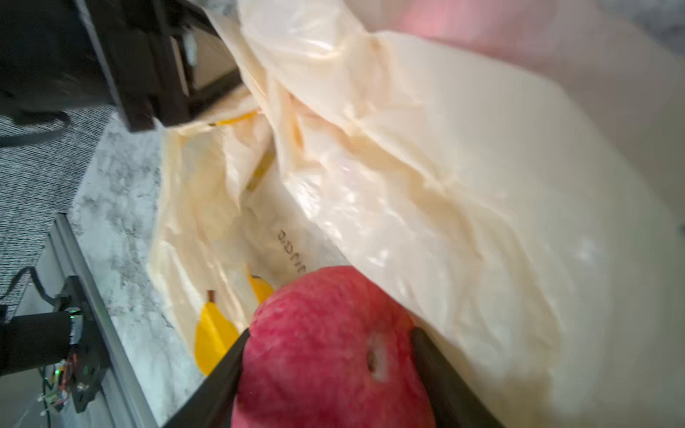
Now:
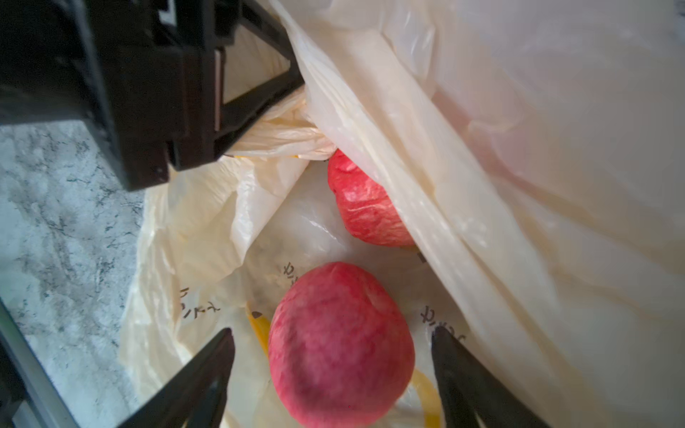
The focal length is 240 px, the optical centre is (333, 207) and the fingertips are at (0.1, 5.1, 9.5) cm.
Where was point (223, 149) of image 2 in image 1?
[197, 111]
